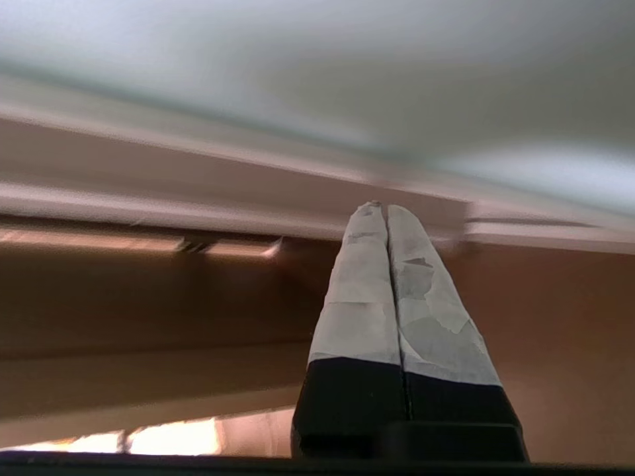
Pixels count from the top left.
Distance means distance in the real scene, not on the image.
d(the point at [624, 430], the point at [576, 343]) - 12.4 centimetres
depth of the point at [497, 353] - 72.4 centimetres
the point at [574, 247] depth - 61.1 centimetres
